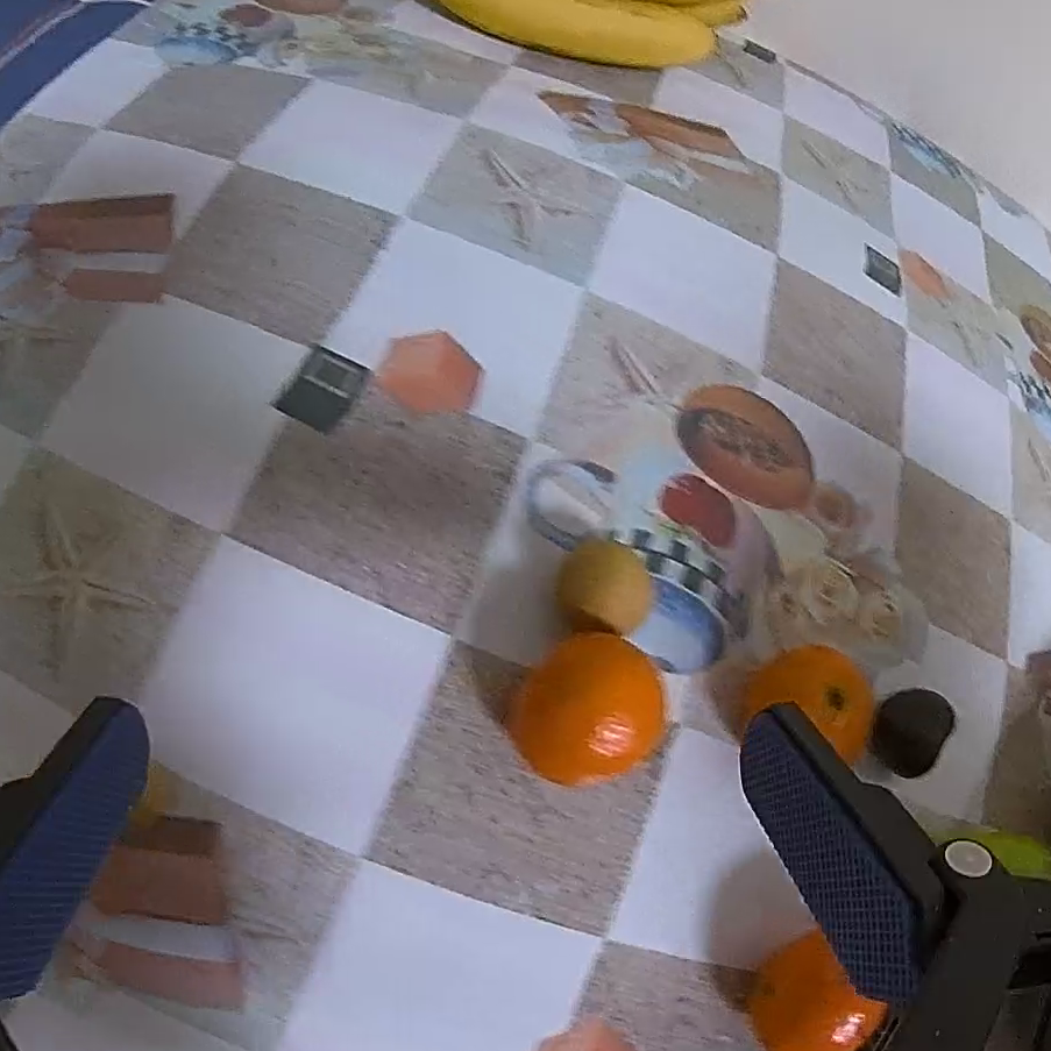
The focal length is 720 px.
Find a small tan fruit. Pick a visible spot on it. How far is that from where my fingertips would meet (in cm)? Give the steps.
Where the fingertips would meet: pixel (437, 678), depth ≈ 13.1 cm
Small tan fruit: pixel (603, 586), depth ≈ 17.2 cm
Ahead = object depth - fingertip depth = 17.2 - 13.1 = 4.1 cm
Right of the fingertips ≈ 4.1 cm
Down from the fingertips ≈ -1.2 cm
Total distance = √(ahead² + right² + down²) = √(4.1² + 4.1² + (-1.2)²) = 5.9 cm
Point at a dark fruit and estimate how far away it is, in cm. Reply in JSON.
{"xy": [914, 722], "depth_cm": 17.0}
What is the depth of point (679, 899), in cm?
16.3
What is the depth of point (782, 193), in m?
0.272
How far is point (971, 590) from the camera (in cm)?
21.0
